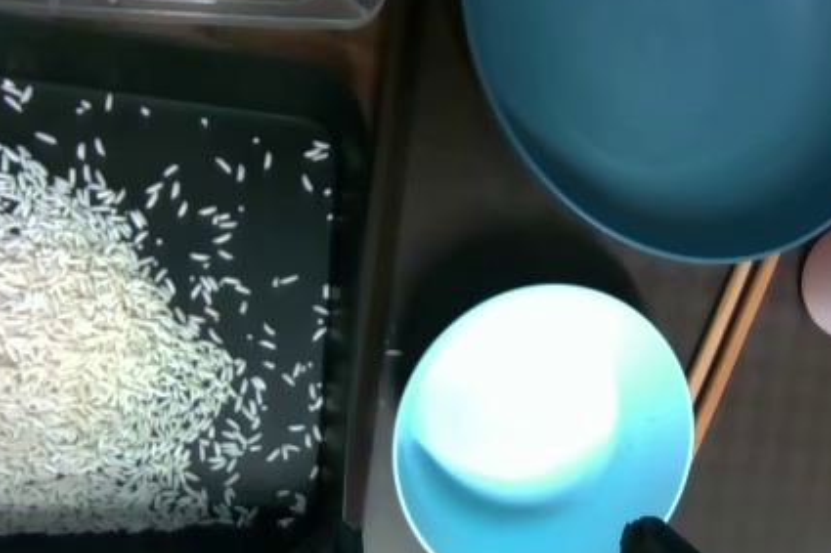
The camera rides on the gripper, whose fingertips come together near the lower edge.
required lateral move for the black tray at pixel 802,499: Right
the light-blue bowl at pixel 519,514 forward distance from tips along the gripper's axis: 145 millimetres
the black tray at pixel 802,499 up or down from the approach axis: Down
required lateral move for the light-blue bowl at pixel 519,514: Right
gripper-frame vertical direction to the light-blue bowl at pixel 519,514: Down
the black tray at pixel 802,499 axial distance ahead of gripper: 184 millimetres
